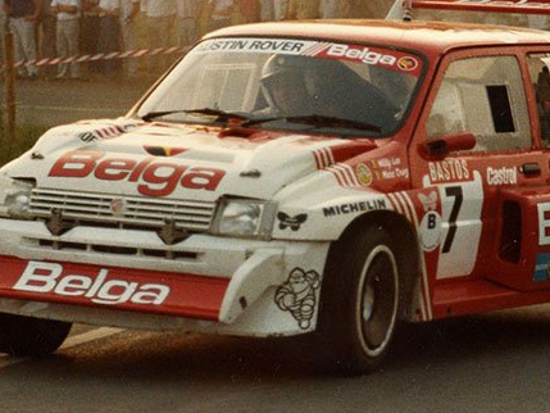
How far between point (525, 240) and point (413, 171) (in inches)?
33.1

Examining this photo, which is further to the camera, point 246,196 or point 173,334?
point 173,334

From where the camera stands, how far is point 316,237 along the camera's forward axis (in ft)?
27.2

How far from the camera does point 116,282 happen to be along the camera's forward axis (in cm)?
833

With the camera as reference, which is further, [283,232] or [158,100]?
[158,100]

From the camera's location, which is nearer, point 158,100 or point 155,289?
point 155,289

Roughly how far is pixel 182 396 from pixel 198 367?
0.72 metres

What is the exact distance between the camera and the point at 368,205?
337 inches

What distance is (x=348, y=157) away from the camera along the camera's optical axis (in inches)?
346

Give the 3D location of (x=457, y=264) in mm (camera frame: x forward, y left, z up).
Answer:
(9277, -851, -273)

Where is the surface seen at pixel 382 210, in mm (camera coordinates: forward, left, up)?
(8686, -472, -20)

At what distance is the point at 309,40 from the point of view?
32.1 feet

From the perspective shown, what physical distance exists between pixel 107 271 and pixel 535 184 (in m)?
2.48

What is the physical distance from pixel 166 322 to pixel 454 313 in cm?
164

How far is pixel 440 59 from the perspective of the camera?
9548 mm

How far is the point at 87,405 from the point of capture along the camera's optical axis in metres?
8.00

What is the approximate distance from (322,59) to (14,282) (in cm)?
197

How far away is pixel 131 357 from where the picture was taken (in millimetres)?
9213

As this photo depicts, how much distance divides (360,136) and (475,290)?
965 mm

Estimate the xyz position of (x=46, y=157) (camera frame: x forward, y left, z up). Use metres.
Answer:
(8.86, 1.02, 0.22)

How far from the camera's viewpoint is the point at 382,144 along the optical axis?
29.5ft
